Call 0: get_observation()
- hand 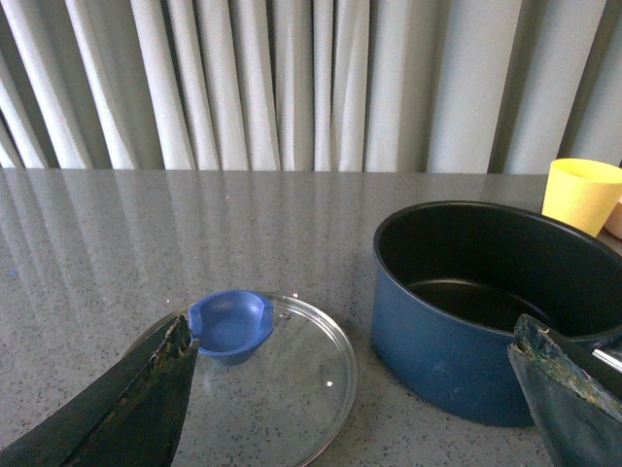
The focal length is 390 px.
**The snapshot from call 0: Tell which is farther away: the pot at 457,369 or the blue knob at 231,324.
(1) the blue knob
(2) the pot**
(1)

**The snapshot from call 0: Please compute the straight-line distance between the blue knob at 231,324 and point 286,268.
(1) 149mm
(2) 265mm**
(1)

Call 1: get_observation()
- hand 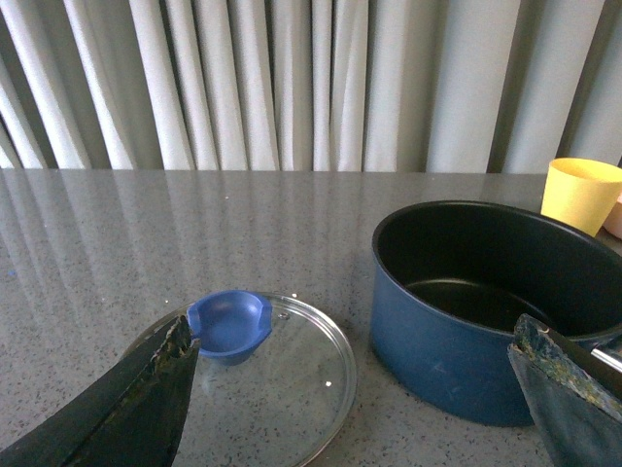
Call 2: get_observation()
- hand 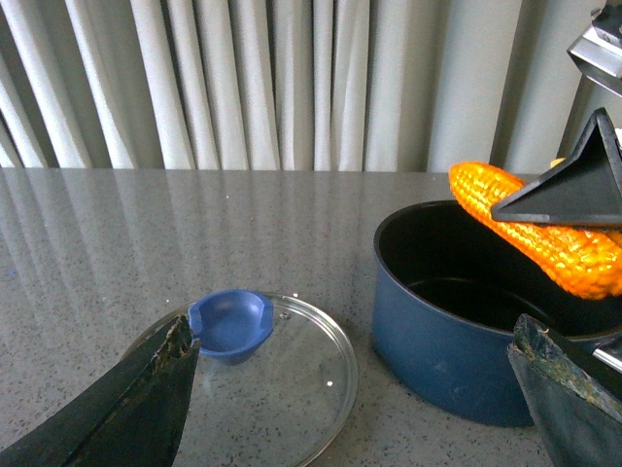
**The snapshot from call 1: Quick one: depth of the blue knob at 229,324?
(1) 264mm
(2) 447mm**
(1)

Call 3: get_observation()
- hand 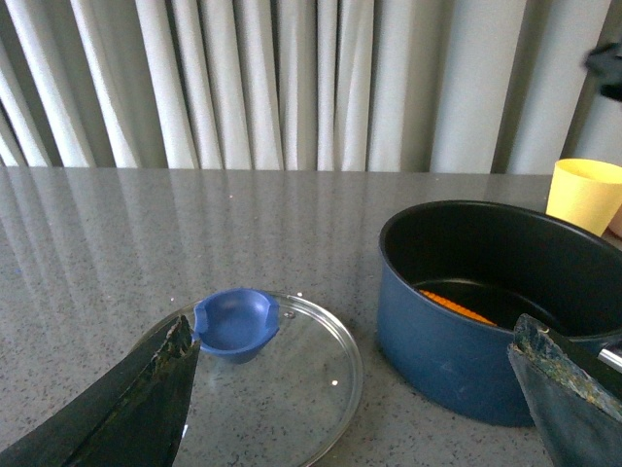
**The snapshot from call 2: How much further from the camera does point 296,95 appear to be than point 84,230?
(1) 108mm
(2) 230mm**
(1)

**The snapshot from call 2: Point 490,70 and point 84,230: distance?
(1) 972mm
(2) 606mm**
(2)

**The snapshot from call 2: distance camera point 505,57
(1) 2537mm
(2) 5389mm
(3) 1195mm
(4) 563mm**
(4)

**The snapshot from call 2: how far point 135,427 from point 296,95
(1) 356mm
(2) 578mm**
(2)

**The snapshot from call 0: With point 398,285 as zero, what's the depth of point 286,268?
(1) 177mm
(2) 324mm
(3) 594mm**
(1)

